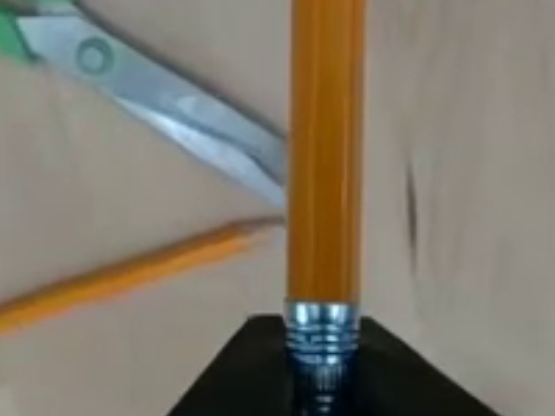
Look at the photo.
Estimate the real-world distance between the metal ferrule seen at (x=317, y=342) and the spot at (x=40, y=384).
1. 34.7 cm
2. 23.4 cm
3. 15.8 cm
2.
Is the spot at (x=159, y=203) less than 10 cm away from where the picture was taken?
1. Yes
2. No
2.
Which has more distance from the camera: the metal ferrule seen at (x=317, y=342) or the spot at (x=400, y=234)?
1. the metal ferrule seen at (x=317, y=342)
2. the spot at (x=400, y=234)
2.
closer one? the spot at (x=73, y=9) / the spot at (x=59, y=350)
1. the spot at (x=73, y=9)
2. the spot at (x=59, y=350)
1.
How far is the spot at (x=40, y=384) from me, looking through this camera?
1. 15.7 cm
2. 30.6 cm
2.
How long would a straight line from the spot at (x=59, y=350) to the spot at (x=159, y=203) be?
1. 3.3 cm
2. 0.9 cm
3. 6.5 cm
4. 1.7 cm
3.
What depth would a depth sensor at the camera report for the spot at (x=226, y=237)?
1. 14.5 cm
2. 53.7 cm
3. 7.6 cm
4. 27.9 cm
4.
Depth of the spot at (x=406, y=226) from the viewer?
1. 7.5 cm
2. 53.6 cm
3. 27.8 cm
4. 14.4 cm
3.
